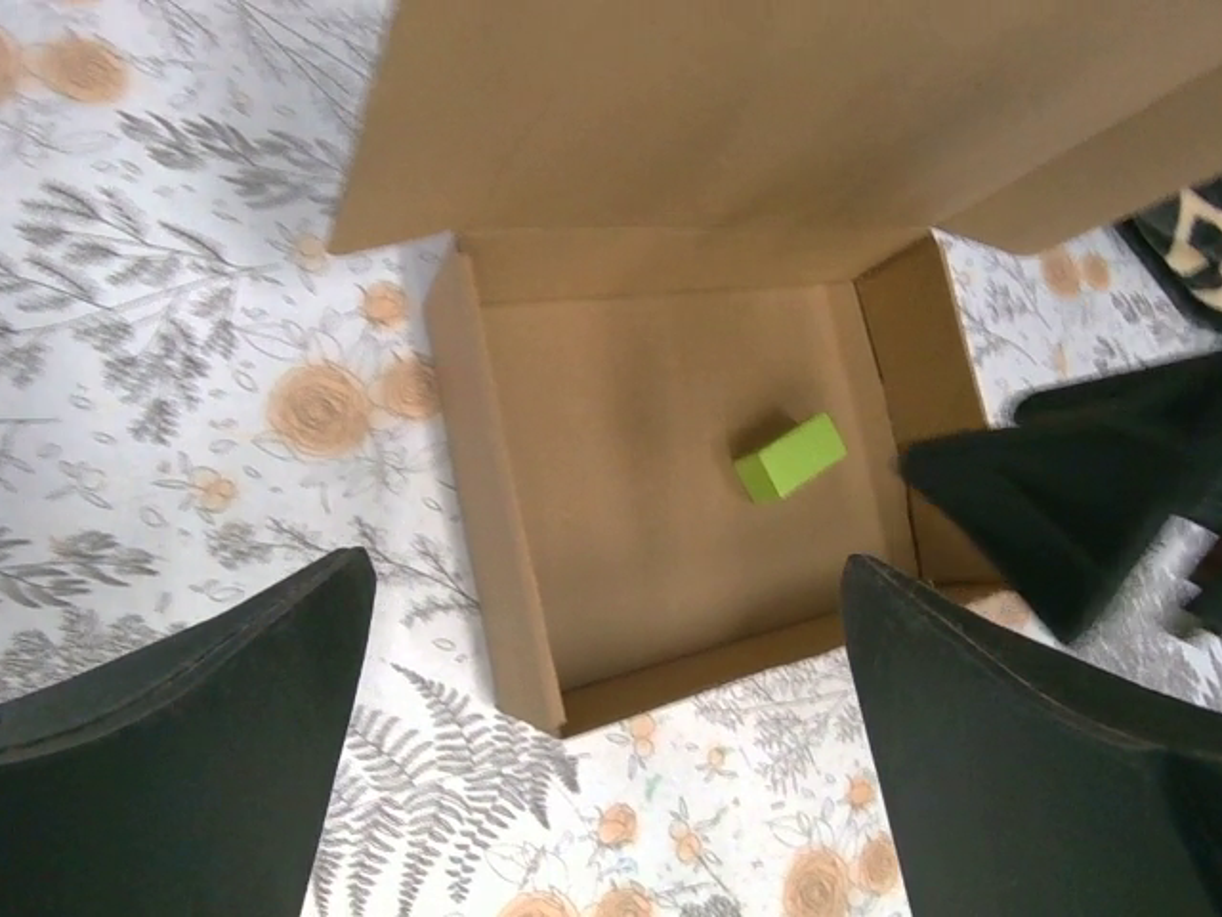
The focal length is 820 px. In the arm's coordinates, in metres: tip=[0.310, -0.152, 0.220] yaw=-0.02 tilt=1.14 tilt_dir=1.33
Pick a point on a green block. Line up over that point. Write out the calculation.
Green block: at (783, 467)
Where the gripper would land: (390, 612)
Offset right in the picture ≈ 0.180 m
Offset up in the picture ≈ 0.073 m
Picture right, in the arm's axes = (cos(yaw), sin(yaw)) = (cos(-0.02), sin(-0.02)) = (1.000, -0.020)
Picture up, in the arm's axes = (-sin(yaw), cos(yaw)) = (0.020, 1.000)
Move = offset right · picture right + offset up · picture up = 0.180 · (1.000, -0.020) + 0.073 · (0.020, 1.000) = (0.181, 0.069) m
Goal = tip + move = (0.310, -0.152) + (0.181, 0.069) = (0.491, -0.083) m
Distance to move = √(0.181² + 0.069²) = 0.194 m
Lined up to begin with (within 0.02 m)? 0.194 ≥ 0.02, so no
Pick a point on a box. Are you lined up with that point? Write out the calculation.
Box: at (688, 163)
Where the gripper would land: (390, 612)
Offset right in the picture ≈ 0.071 m
Offset up in the picture ≈ 0.153 m
Picture right, in the arm's axes = (cos(yaw), sin(yaw)) = (cos(-0.02), sin(-0.02)) = (1.000, -0.020)
Picture up, in the arm's axes = (-sin(yaw), cos(yaw)) = (0.020, 1.000)
Move = offset right · picture right + offset up · picture up = 0.071 · (1.000, -0.020) + 0.153 · (0.020, 1.000) = (0.074, 0.152) m
Goal = tip + move = (0.310, -0.152) + (0.074, 0.152) = (0.384, 0.000) m
Distance to move = √(0.074² + 0.152²) = 0.169 m
Lined up (within 0.02 m)? 0.169 ≥ 0.02, so no
